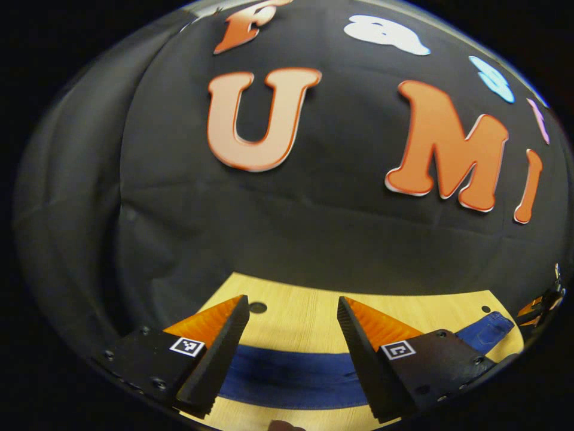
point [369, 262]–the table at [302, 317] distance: 24 cm
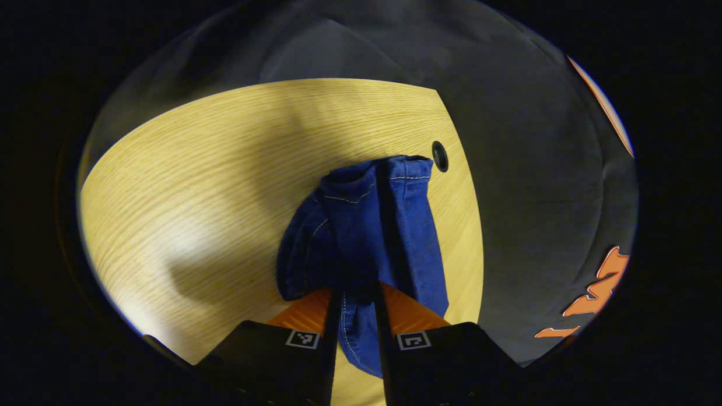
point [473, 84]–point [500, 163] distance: 20 cm
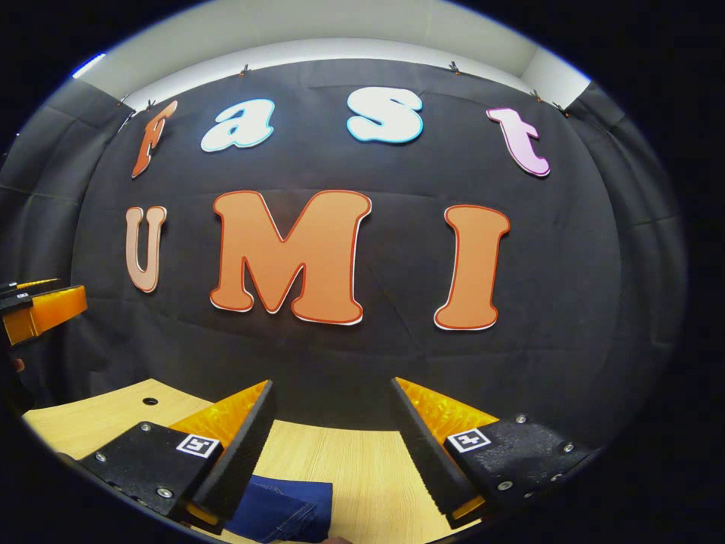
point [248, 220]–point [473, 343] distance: 62 cm
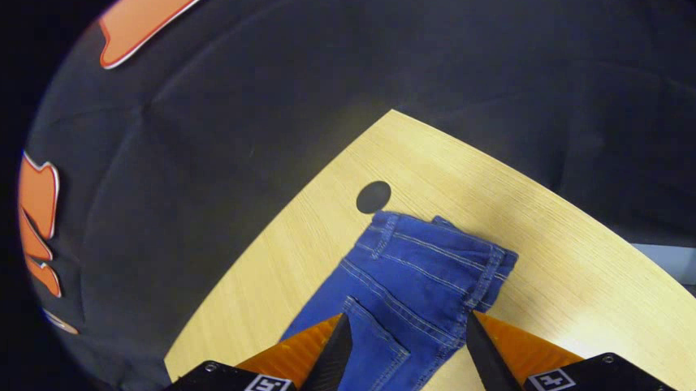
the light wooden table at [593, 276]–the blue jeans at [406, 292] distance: 16 cm
